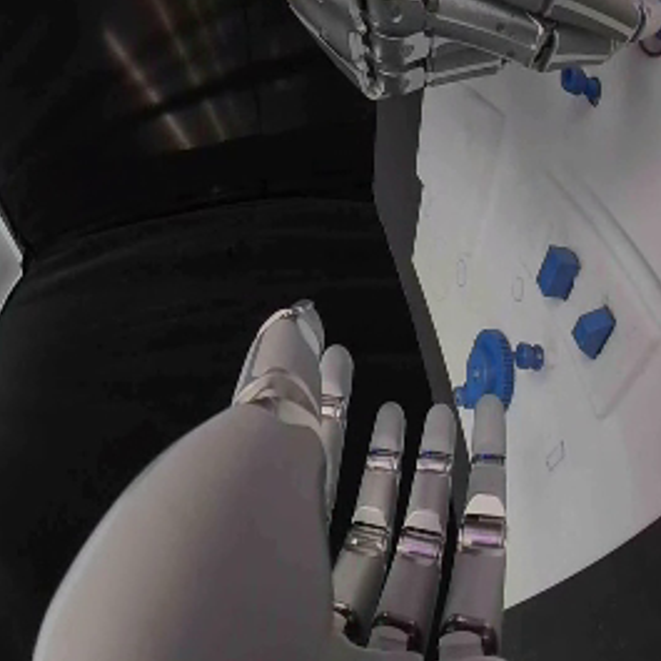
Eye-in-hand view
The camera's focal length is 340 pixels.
How far is the spot at (228, 263) from where the picture was taken? Say it as you would aloud.
one hundred one centimetres

How far off is the spot at (23, 280) from whoever took this picture? Say it as you would aloud.
one hundred thirteen centimetres

How far is the spot at (51, 155) from where the picture was taken? Say it as you would aloud.
ninety-four centimetres

I'd like the distance from the camera to the spot at (410, 170). Say it as you would aloud.
forty-six centimetres

